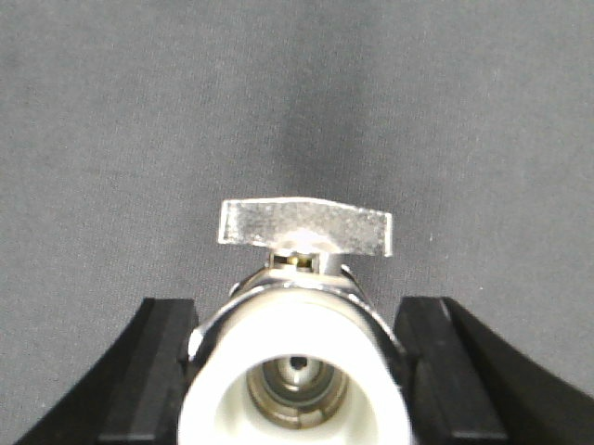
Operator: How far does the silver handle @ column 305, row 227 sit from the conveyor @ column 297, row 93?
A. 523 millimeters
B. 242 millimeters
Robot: B
